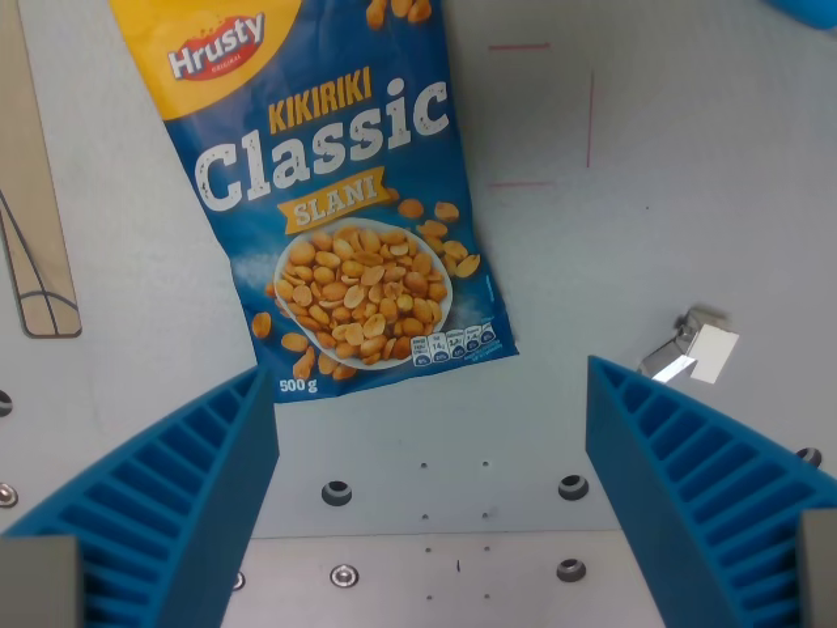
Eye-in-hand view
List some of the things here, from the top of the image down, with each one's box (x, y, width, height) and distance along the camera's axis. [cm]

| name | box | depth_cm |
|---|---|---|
| blue peanut bag | [111, 0, 406, 402] | 35.9 |
| brown wooden board | [0, 0, 81, 338] | 40.8 |
| small metal bracket | [638, 307, 101, 76] | 41.7 |

